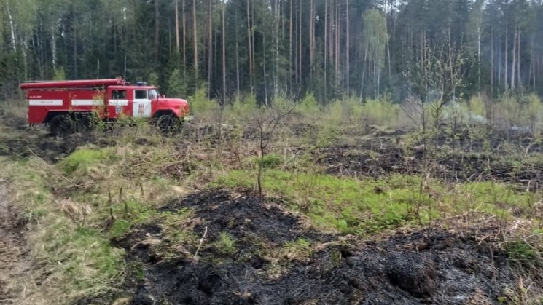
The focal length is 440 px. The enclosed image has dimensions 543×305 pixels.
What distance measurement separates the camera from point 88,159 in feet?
36.4

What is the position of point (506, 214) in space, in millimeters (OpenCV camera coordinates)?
(2799, 739, 5139)

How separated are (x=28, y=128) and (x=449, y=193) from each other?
2083cm

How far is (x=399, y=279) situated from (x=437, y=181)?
4.49 metres

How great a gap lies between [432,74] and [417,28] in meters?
40.8

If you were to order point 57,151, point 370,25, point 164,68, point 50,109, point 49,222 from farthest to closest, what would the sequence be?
point 370,25 → point 164,68 → point 50,109 → point 57,151 → point 49,222

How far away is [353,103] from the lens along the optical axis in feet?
84.9

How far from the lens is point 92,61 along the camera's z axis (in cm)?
3791

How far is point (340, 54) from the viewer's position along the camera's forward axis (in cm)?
4471

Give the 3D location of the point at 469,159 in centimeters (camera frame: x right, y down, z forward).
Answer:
(524, 17, 1142)

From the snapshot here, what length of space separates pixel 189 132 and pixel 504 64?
42.7 meters

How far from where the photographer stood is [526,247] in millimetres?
4176

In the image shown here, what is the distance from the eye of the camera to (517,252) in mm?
4168

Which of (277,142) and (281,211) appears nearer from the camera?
(281,211)

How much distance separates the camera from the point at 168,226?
20.7 feet

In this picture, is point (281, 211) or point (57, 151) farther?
point (57, 151)

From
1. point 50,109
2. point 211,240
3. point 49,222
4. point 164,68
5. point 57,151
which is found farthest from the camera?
point 164,68

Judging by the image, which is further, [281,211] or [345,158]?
[345,158]

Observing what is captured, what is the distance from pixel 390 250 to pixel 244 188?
3665mm

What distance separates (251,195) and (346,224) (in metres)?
1.91

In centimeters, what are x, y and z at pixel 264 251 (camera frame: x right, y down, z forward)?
(-8, 113, 508)

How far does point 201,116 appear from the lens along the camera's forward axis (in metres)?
21.1

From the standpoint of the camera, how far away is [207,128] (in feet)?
54.8
